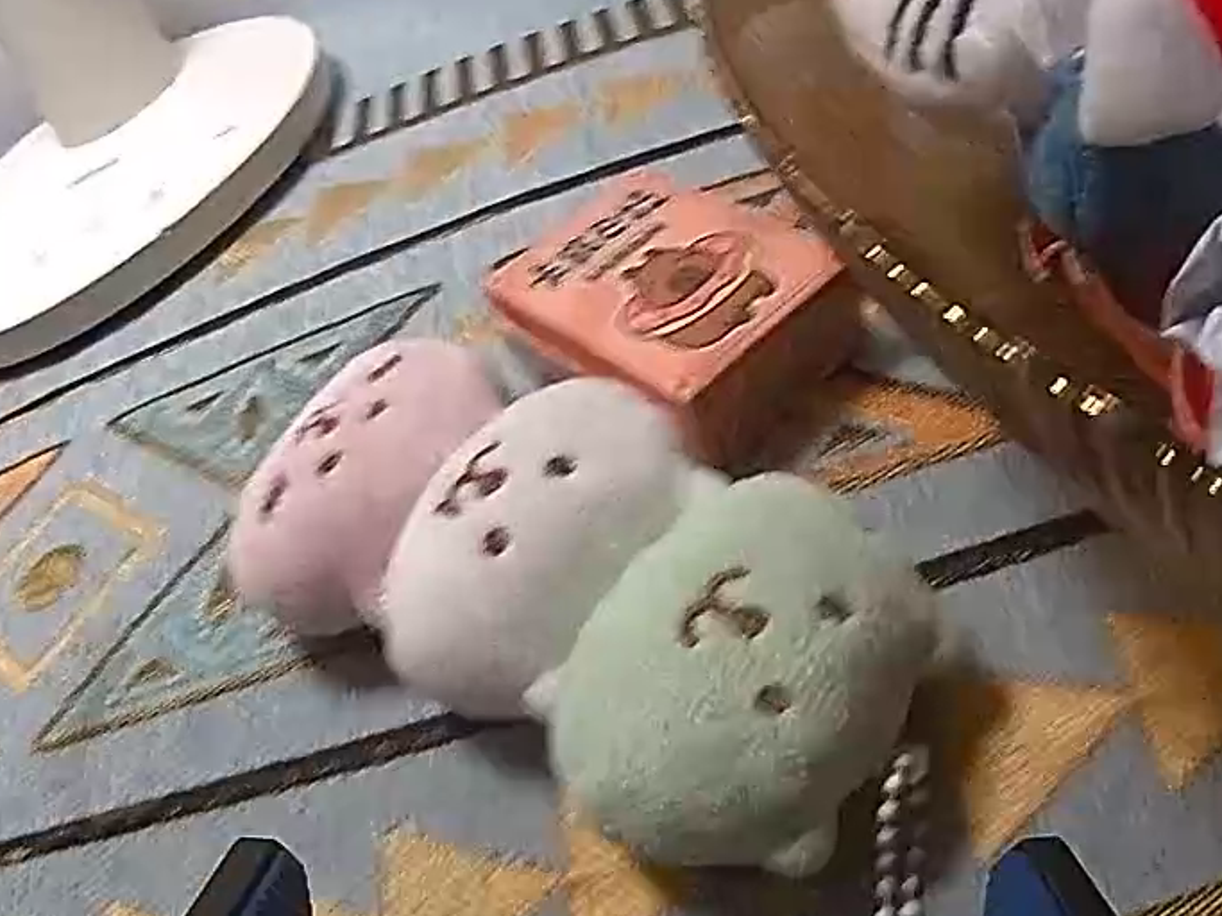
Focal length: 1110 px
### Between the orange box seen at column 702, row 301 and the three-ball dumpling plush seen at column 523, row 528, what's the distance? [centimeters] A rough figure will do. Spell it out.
five centimetres

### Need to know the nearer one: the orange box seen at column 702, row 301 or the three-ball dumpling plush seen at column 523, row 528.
the three-ball dumpling plush

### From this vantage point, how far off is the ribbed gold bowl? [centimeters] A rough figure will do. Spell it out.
fifteen centimetres

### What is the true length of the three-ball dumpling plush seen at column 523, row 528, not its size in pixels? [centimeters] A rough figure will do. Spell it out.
five centimetres

